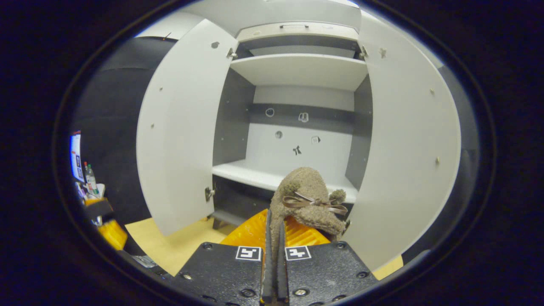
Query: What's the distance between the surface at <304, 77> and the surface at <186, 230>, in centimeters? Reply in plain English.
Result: Measured point to point, the surface at <304, 77> and the surface at <186, 230> are 87.9 cm apart.
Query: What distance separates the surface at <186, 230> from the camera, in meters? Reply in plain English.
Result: The distance from the camera to the surface at <186, 230> is 0.407 m.
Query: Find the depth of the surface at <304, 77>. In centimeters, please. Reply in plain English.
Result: The surface at <304, 77> has a depth from the camera of 46.0 cm.
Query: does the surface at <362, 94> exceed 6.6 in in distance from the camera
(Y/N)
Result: Y.
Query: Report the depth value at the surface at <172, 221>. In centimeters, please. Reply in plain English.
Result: The depth of the surface at <172, 221> is 26.9 cm.
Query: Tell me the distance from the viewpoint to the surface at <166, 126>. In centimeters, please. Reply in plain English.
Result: Looking through the camera, the surface at <166, 126> is about 24.2 cm away.
